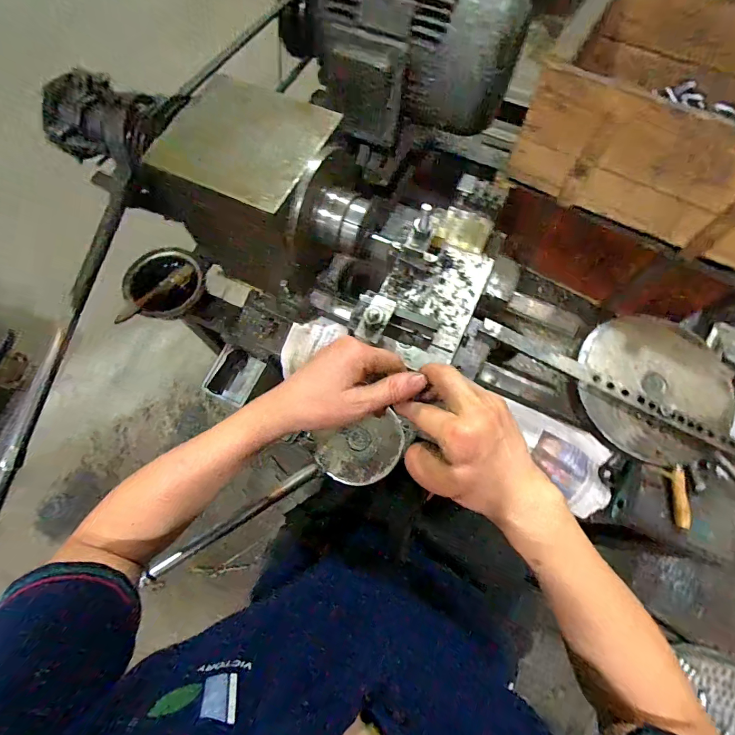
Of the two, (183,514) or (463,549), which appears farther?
(463,549)

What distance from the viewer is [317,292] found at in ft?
1.883

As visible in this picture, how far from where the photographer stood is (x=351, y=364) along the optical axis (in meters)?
0.297

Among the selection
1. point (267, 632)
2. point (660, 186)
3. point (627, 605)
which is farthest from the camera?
point (660, 186)

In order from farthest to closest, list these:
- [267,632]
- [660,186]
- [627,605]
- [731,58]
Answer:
1. [731,58]
2. [660,186]
3. [267,632]
4. [627,605]

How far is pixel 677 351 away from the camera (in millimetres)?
510

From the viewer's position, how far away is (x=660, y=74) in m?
0.573

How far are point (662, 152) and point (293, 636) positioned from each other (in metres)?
0.649

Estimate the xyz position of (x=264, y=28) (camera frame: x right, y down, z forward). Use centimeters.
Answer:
(-15.3, -50.3, 58.4)

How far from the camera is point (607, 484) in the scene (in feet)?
1.921

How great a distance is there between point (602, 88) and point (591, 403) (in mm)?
347

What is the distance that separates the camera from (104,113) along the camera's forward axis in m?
0.498

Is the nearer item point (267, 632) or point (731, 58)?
point (267, 632)

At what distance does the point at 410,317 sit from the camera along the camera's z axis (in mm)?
465

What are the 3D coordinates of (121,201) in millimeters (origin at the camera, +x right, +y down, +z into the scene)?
(-346, -233, 555)

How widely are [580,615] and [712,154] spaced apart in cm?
47.0

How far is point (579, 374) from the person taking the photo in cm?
49.0

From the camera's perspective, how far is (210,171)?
53.0cm

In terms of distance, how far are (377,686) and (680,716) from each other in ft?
0.847

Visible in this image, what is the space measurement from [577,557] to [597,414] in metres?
0.253

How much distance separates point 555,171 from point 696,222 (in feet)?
0.582

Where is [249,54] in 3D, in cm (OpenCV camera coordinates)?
(-16.7, -44.3, 55.8)

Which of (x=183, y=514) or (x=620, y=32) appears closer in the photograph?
(x=183, y=514)
